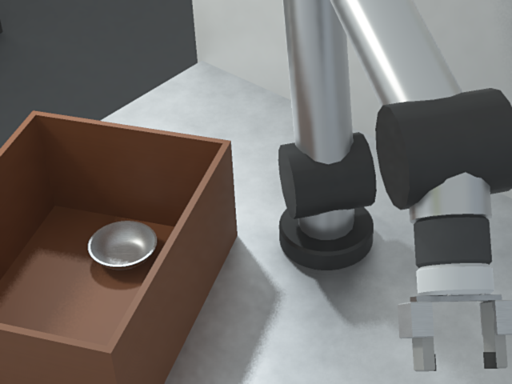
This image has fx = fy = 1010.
Find the distance between the bowl at (122,245) and the camera.
A: 1.45 metres
B: 0.95 metres
-> A
depth from camera for pixel (247,218)
A: 3.00 metres
B: 1.50 metres
C: 0.75 metres
D: 6.00 metres
-> B
How far is pixel (202,212) from me, looking through this camera?
A: 0.90 metres
B: 0.63 metres
C: 1.29 metres
D: 0.44 metres
-> C
How far is pixel (219,203) from where the picture was taken?
A: 1.36 metres
B: 2.54 metres
C: 0.73 metres
D: 0.39 metres
-> A
Tell me how far into the scene pixel (54,310) sits, measured from the camera.
A: 1.36 metres
B: 0.75 metres
-> A
Quick sanity check: pixel (93,223) more than 0.9 metres out from the camera?
A: No
B: Yes
-> B
How far off is pixel (41,182) from whoever took this picture?
A: 1.48 metres
B: 0.60 metres
C: 0.94 metres
-> A
